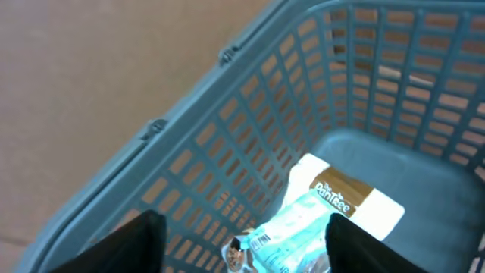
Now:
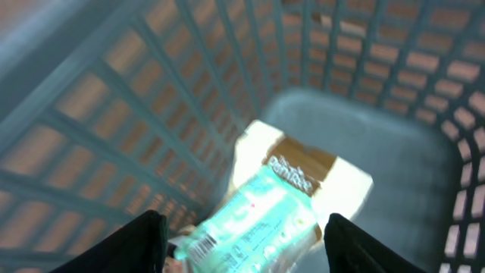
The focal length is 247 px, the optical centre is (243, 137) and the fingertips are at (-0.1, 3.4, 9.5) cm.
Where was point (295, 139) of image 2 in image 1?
[339, 171]
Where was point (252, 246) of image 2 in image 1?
[297, 245]
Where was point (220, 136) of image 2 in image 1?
[278, 163]
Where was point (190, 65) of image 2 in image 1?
[262, 113]
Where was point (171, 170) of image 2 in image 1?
[243, 184]
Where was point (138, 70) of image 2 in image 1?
[232, 118]
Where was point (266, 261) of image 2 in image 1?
[306, 256]
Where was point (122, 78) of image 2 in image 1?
[224, 123]
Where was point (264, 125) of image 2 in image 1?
[314, 157]
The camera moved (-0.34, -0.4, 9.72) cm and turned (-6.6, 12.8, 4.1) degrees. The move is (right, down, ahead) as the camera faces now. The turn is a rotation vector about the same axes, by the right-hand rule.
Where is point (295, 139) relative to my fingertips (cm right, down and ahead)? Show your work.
Same point in image 1: (339, 171)
Lens distortion: small, but the point shifts too little to triangulate reliably
Depth ≈ 30.9 cm
Right of the camera = (x - centre x) · depth / focal length = (295 - 243) · 30.9 / 247 = 6.5 cm
Down from the camera = (y - centre y) · depth / focal length = (139 - 137) · 30.9 / 247 = 0.3 cm
Offset = (right, down, depth) - fingertips = (6.5, 0.3, 30.9) - (-0.1, 3.4, 9.5) = (6.6, -3.1, 21.4) cm
Between the fingers? no
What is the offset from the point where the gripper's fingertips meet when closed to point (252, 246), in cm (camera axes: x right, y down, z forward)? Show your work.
Same point in image 1: (297, 245)
Lens distortion: small
Corrected for the turn = (297, 245) rotated by (6.6, -12.8, -4.1) degrees = (246, 208)
Disparity in y = 208 - 246 = -38 px
Pixels from centre = 208 - 137 = 71 px
Depth = (focal length · move down - pixels from centre · move ahead) / disparity = (247 · (-0.4) - 71 · 9.72) / (-38) = (-98.8 - 690.12) / (-38) = -788.92 / (-38) = 20.8 cm
Right of the camera = (x - centre x) · depth / focal length = (252 - 243) · 20.8 / 247 = 0.8 cm
Down from the camera = (y - centre y) · depth / focal length = (246 - 137) · 20.8 / 247 = 9.2 cm
Offset = (right, down, depth) - fingertips = (0.8, 9.2, 20.8) - (-0.1, 3.4, 9.5) = (0.9, 5.8, 11.3) cm
Between the fingers? no
